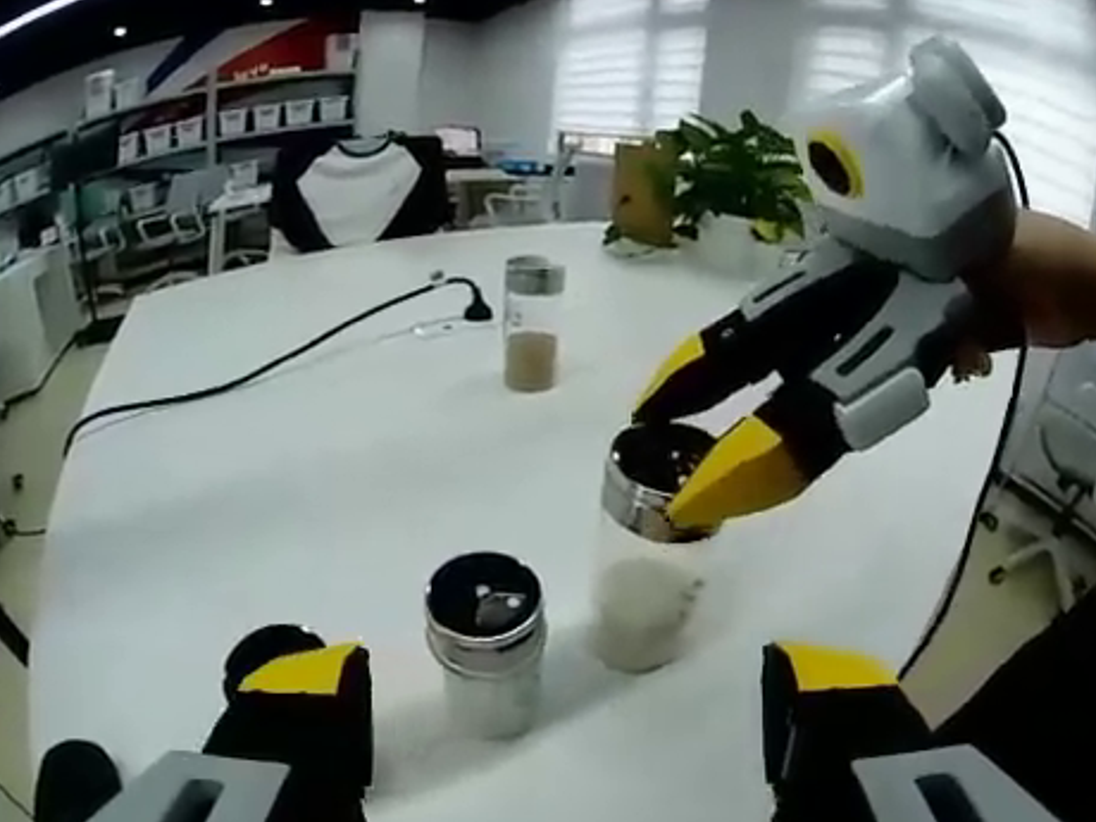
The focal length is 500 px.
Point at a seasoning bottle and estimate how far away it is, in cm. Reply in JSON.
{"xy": [537, 282], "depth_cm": 42.6}
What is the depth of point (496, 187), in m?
2.879
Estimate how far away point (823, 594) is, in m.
0.286
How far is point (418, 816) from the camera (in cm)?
16.1
